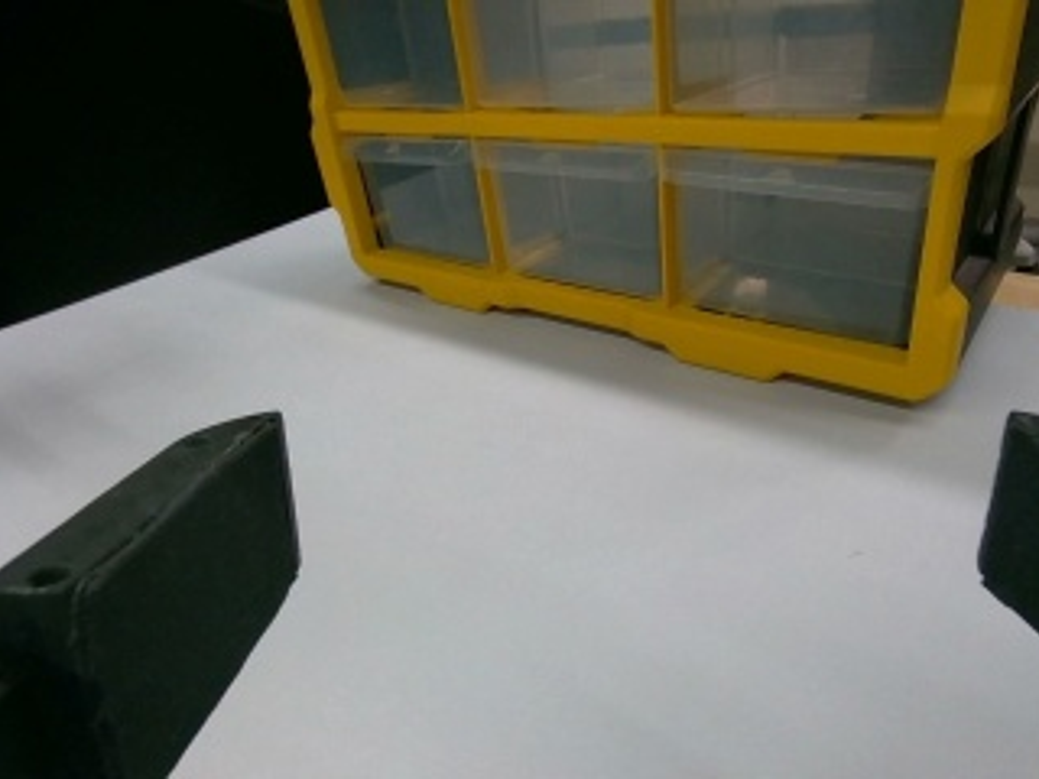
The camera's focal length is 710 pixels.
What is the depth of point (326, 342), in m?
0.432
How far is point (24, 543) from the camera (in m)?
0.292
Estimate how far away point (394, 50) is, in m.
0.403
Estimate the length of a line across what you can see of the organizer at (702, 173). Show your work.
Actual size ≈ 40.1 cm
Opposite edges: (332, 199), (1014, 199)
Size in pixels = 1014 - 332 = 682 px
